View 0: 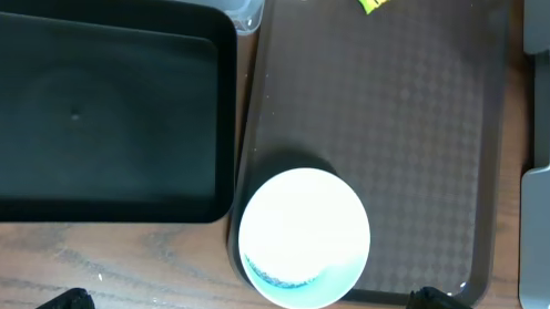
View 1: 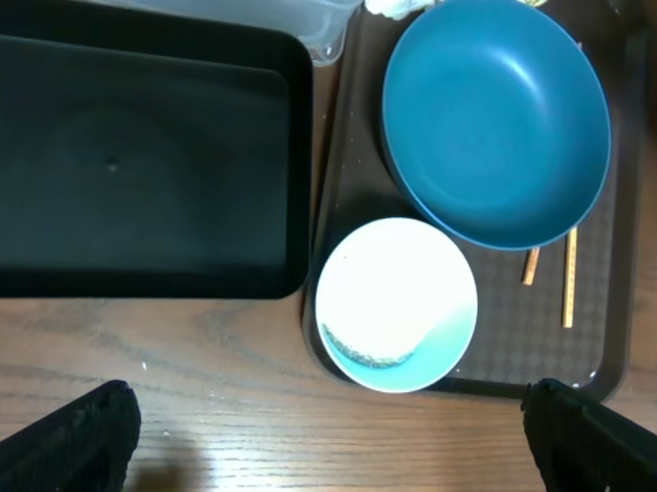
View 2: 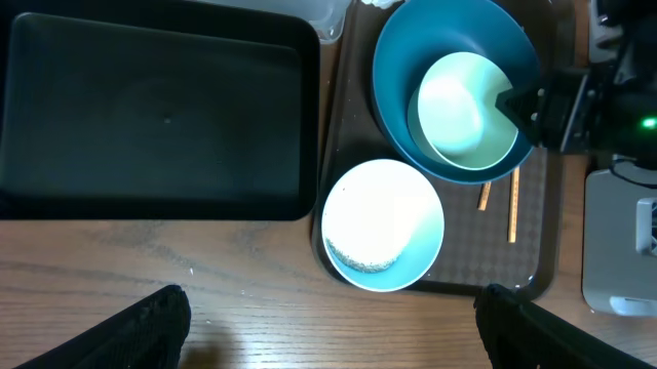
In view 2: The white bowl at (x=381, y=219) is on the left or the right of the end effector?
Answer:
right
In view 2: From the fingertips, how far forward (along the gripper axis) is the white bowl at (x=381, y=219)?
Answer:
0.219 m
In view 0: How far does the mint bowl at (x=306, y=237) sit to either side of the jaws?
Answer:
right: 0.054 m
